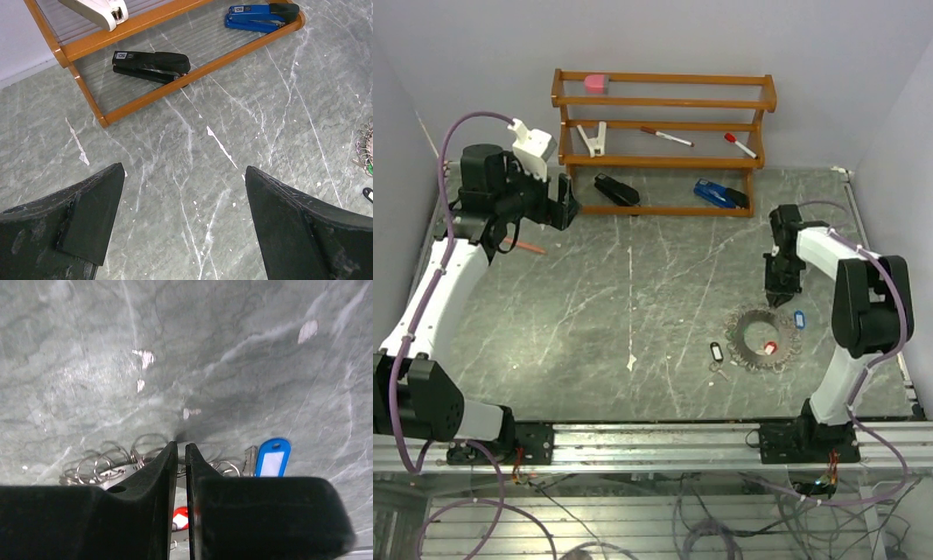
[request] Say the depth of the blue tag at <272, 458>. (Unit: millimeters)
[reply] 167 mm
[request] i need the depth for the spot at pixel <122, 370>
(Unit: millimeters)
[reply] 116 mm
[request] Estimate the distance from the camera to the spot at pixel <74, 327>. (Unit: millimeters)
[reply] 101 mm
[request] Compute the depth of the spot at pixel <59, 403> in camera coordinates. (Unit: millimeters)
[reply] 129 mm
[request] Are the camera and the spot at pixel <148, 428> less than 200 mm apart? Yes or no?
[reply] Yes
[request] Which one is farther, camera-wise: the spot at pixel <362, 446> or the spot at pixel <252, 344>?
[reply] The spot at pixel <362, 446>
[request] Need depth of the spot at pixel <19, 390> from the camera. (Unit: millimeters)
[reply] 122 mm
